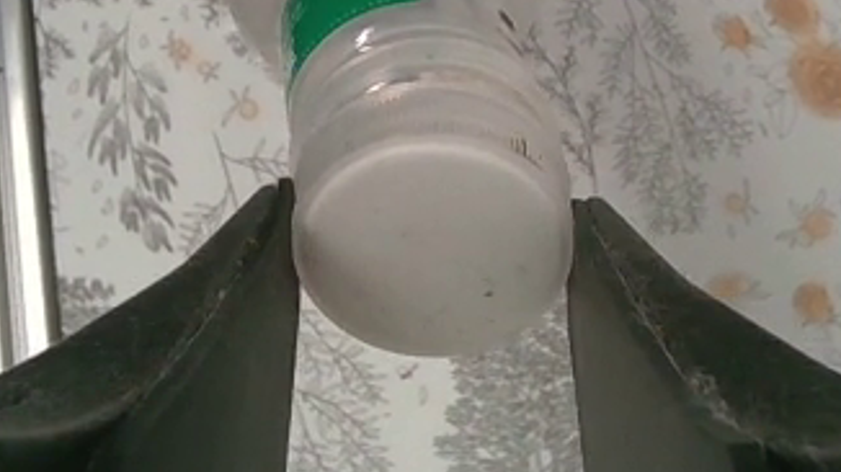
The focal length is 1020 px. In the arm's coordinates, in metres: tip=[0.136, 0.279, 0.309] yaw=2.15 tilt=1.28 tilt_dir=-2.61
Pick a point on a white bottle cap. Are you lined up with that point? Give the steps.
White bottle cap: at (426, 241)
Spot straight below the gripper: (439, 216)
Error right in the image ≈ -0.004 m
Error up in the image ≈ -0.007 m
Image right, in the arm's axes = (cos(yaw), sin(yaw)) = (cos(2.15), sin(2.15)) = (-0.547, 0.837)
Image up, in the arm's axes = (-sin(yaw), cos(yaw)) = (-0.837, -0.547)
Move = error right · image right + error up · image up = -0.004 · (-0.547, 0.837) + (-0.007) · (-0.837, -0.547) = (0.008, 0.000) m
Goal = tip + move = (0.136, 0.279) + (0.008, 0.000) = (0.144, 0.279) m
Distance to move = √(0.008² + 0.000²) = 0.008 m
Lined up (within 0.02 m)? 0.008 < 0.02, so yes
